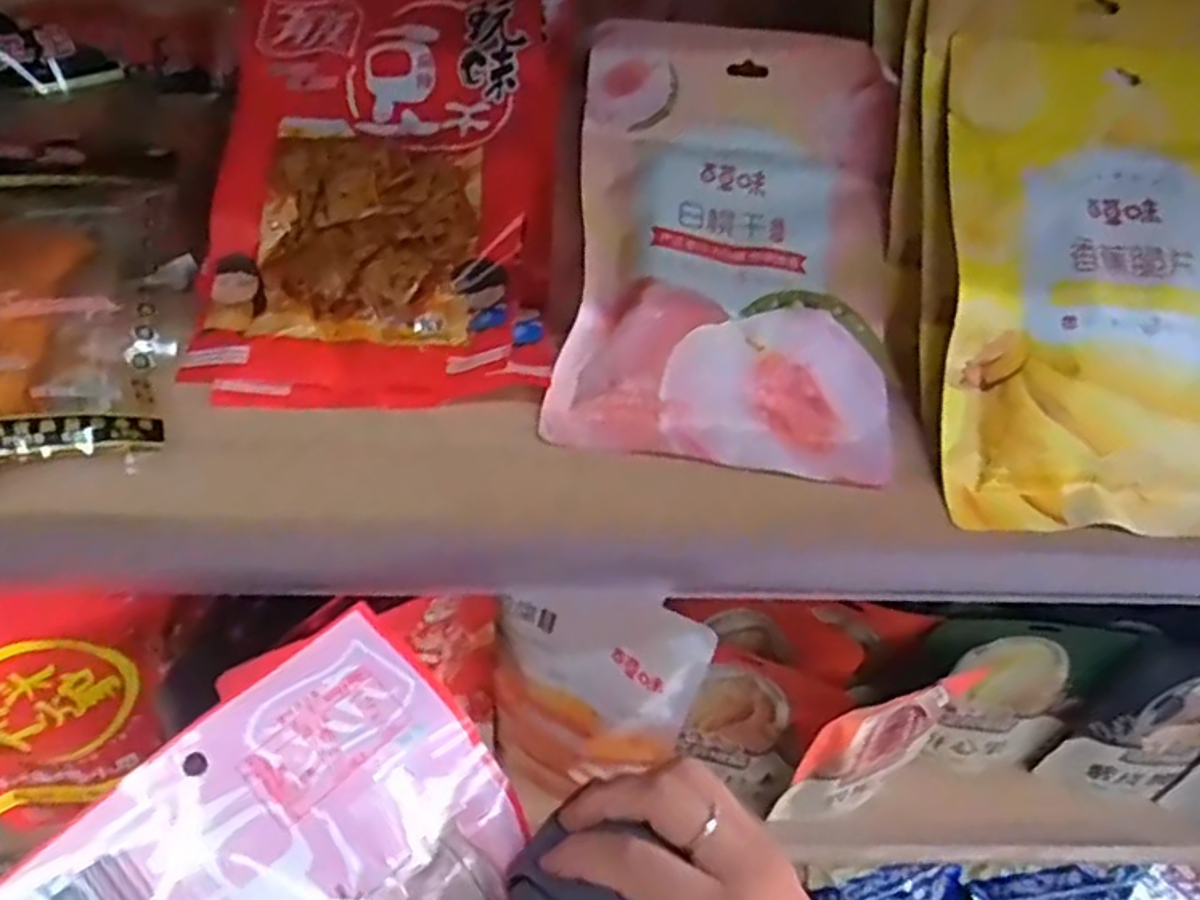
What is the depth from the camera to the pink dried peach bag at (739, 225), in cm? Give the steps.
Edge pixels: (722, 26), (725, 467)
Actual size parallel to the image plane ≈ 22.6 cm
Size in pixels = √((725 − 722)² + (467 − 26)²) = 441 px
Focal length ≈ 910 px
Depth = focal length × actual size ÷ size in pixels = 910 × 22.6 ÷ 441 = 46.6 cm
